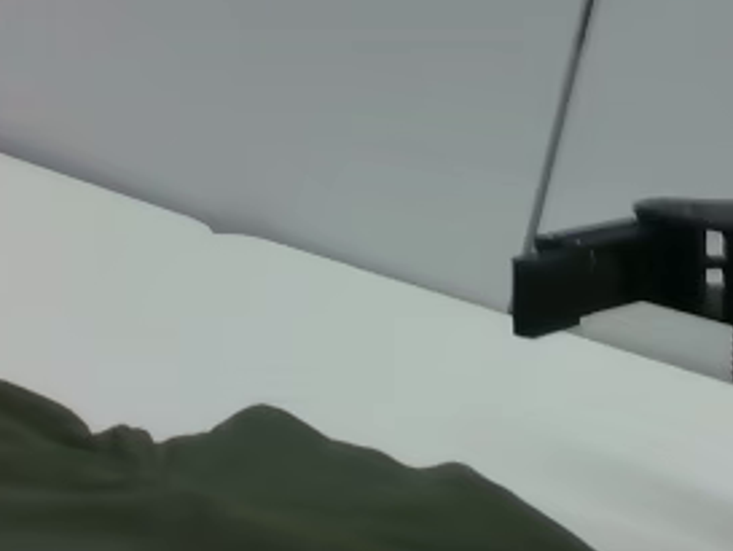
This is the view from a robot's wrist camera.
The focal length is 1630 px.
**Work out which of the point at (643,514) and the point at (476,36) is closer to the camera.**
the point at (643,514)

**Please estimate how far the point at (643,514) lies from the point at (377,503).**
~12.8 centimeters

**Please determine how far apart the point at (661,108) and the point at (610,528) are.**
~29.5 centimeters

